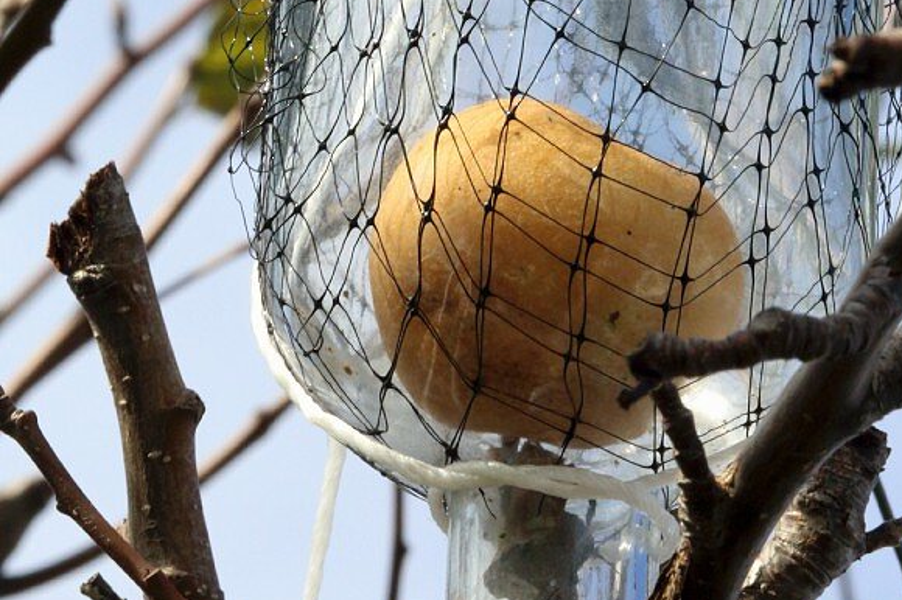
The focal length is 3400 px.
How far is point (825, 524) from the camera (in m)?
0.531
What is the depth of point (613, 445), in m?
0.525
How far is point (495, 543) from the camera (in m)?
0.537
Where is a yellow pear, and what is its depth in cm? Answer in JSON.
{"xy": [541, 272], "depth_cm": 51.4}
